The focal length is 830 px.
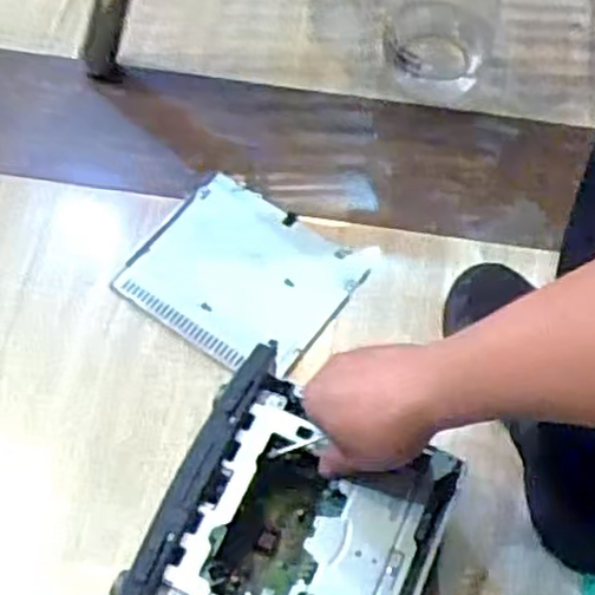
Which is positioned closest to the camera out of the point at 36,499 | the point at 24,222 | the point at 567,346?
the point at 567,346

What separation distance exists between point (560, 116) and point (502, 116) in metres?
0.06

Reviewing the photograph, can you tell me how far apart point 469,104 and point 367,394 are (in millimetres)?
467

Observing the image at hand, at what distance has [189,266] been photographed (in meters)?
0.74

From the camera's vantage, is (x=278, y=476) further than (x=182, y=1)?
No

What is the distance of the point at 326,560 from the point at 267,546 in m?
0.10

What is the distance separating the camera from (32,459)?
0.67m

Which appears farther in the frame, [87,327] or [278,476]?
[87,327]

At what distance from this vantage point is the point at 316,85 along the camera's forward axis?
0.85 m

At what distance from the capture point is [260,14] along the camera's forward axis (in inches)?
35.04

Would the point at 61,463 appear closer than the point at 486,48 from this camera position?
Yes

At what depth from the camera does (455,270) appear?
0.72 metres

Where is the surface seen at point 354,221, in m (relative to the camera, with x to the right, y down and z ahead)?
(0.054, -0.071, 0.777)

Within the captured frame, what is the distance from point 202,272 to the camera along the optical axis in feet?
2.44

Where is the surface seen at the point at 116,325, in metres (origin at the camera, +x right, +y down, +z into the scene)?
(-0.156, 0.024, 0.718)

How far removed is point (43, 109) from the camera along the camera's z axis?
0.83m

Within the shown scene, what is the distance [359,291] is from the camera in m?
0.74

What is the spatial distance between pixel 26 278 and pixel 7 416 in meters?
0.13

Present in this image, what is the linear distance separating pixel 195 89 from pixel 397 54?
0.20m

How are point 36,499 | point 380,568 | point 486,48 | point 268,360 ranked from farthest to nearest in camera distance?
point 486,48
point 36,499
point 268,360
point 380,568

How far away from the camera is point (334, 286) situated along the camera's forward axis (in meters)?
0.74

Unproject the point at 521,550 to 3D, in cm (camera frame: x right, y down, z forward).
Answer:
(17.4, 19.6, 62.9)

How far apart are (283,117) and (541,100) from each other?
260 millimetres
